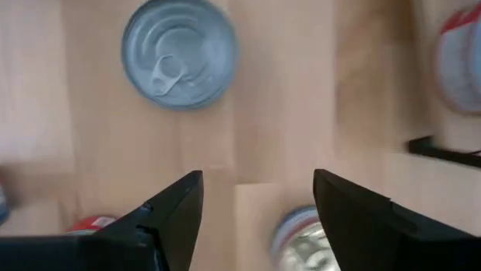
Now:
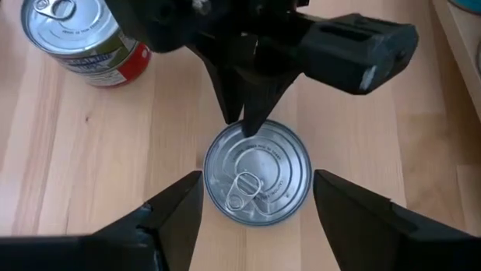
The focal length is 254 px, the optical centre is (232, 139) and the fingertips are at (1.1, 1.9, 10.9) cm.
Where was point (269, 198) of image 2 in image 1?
[193, 81]
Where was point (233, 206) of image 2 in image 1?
[157, 91]
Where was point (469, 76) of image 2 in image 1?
out of view
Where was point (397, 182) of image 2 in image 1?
[328, 63]
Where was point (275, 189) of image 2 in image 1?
[199, 71]
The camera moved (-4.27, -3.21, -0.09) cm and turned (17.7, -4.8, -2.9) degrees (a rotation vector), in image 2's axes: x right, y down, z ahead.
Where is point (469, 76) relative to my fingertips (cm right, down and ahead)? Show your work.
In image 1: out of view, so can't triangulate
Depth by eye ≈ 20.6 cm
Right of the camera ≈ 19.5 cm
Down from the camera ≈ -5.1 cm
From the fingertips = (right, down, depth) − fingertips = (19.5, -5.1, 20.6) − (1.1, 1.9, 10.9) = (18.4, -7.0, 9.7) cm
Between the fingers? no
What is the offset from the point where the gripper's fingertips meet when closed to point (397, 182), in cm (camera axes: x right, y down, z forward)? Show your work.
In image 1: (328, 63)
Lens distortion: small
Corrected for the turn = (328, 63) rotated by (-17.7, 4.8, 2.9) degrees = (351, 148)
Shift in x = 351 − 397 = -46 px
Pixels from centre = 351 − 232 = 119 px
Depth = (focal length × move right − pixels from centre × move ahead) ÷ shift = (254 × (-4.27) − 119 × (-0.09)) ÷ (-46) = (-1084.58 − (-10.71)) ÷ (-46) = -1073.87 ÷ (-46) = 23.3 cm
Right of the camera ≈ 15.3 cm
Down from the camera ≈ 4.0 cm
From the fingertips = (right, down, depth) − fingertips = (15.3, 4.0, 23.3) − (1.1, 1.9, 10.9) = (14.2, 2.1, 12.4) cm
Between the fingers? no
